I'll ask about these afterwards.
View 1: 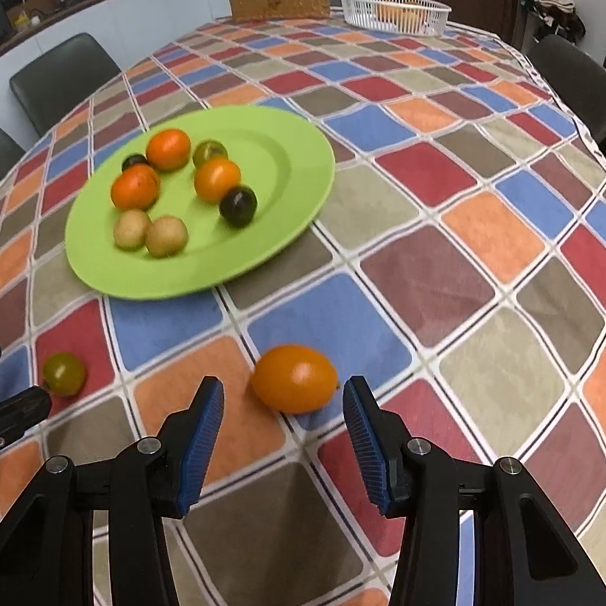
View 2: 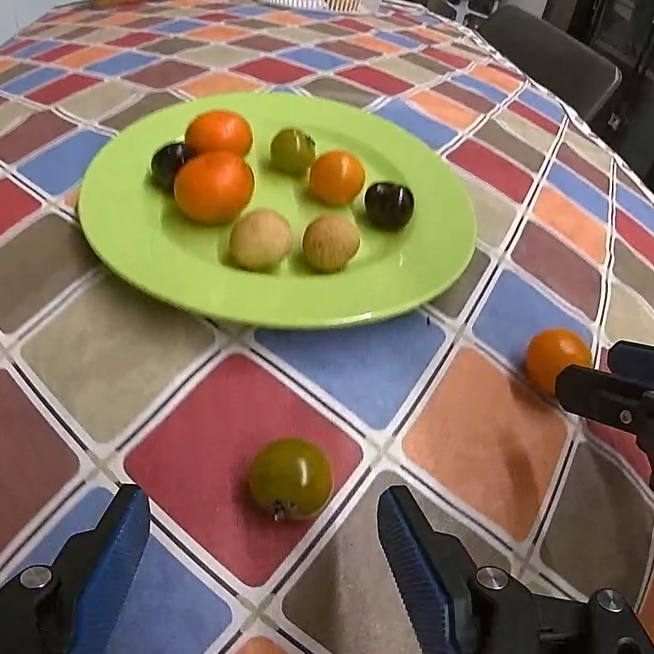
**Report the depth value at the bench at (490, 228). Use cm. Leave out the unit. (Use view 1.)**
19.6

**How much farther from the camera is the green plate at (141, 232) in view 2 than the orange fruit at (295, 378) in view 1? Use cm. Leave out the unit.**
6.3

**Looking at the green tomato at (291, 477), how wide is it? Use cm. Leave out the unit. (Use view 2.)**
2.7

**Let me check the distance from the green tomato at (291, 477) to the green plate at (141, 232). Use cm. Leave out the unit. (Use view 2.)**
13.8

